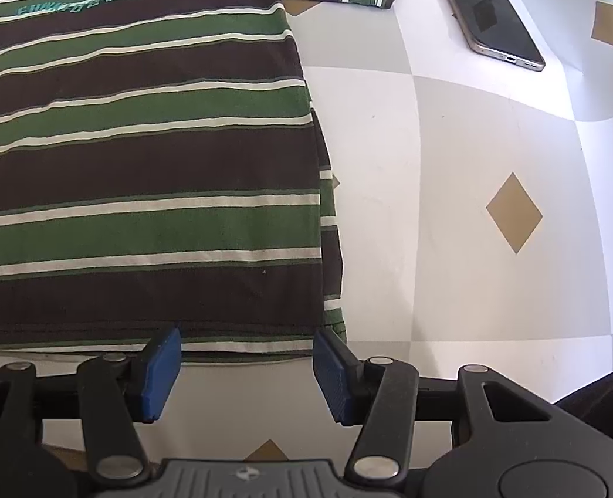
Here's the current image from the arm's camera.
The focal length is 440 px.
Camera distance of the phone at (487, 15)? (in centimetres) 34.5 cm
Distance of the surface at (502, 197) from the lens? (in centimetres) 30.5 cm
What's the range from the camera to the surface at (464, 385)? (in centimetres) 8.4 cm
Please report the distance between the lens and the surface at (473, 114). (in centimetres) 30.6 cm
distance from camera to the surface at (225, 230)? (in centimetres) 24.8 cm
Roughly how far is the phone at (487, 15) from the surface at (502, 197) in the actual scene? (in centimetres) 18.5 cm
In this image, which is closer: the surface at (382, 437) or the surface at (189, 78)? the surface at (382, 437)
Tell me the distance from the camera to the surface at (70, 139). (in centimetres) 24.5 cm
